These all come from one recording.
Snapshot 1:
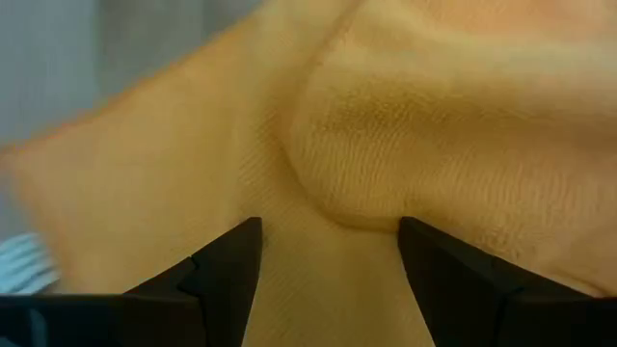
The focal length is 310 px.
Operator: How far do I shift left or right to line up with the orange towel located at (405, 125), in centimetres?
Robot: Probably 2.2 cm right.
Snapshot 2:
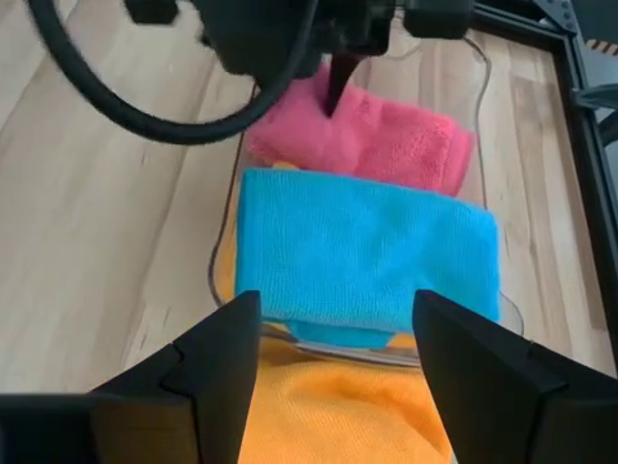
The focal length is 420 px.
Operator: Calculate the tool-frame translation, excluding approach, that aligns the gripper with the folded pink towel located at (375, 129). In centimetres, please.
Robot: Approximately 4.6 cm right and 1.5 cm up.
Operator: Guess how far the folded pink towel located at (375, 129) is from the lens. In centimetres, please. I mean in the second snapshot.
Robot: The folded pink towel located at (375, 129) sits about 33.9 cm away.
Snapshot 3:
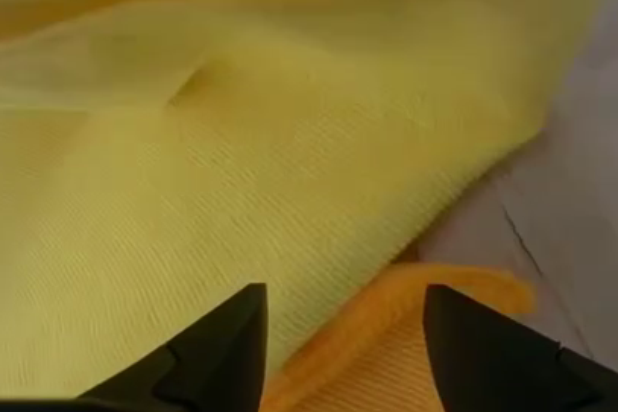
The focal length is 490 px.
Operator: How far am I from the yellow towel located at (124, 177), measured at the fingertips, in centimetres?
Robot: I estimate 11.6 cm.
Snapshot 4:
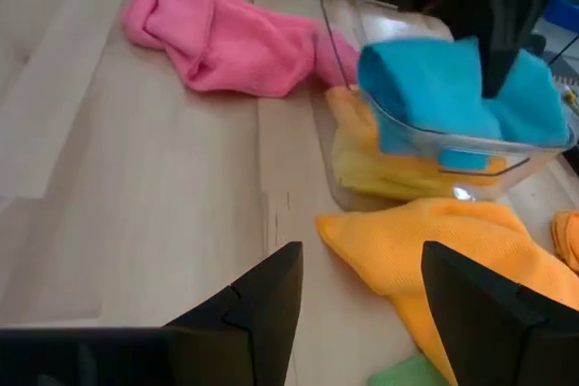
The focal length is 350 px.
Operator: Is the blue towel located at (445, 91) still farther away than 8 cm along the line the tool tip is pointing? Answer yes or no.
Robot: yes
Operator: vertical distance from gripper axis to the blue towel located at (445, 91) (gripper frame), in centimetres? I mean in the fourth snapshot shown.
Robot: Jog 3.8 cm up.
